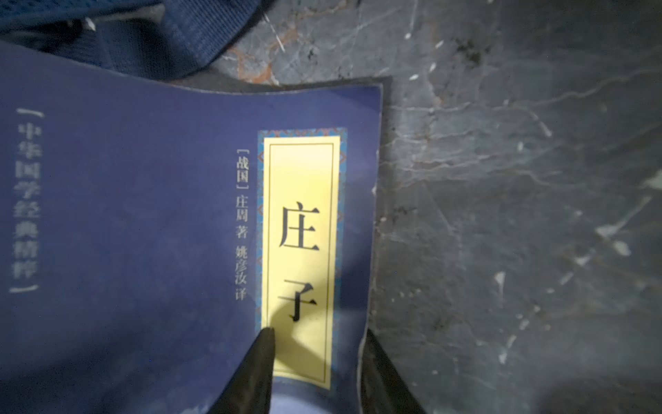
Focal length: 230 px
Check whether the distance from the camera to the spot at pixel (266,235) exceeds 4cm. yes
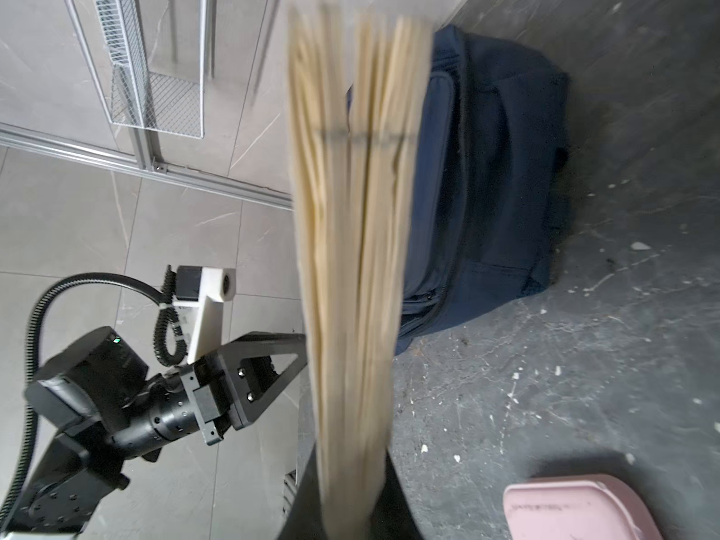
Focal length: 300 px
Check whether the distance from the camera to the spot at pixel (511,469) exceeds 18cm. yes
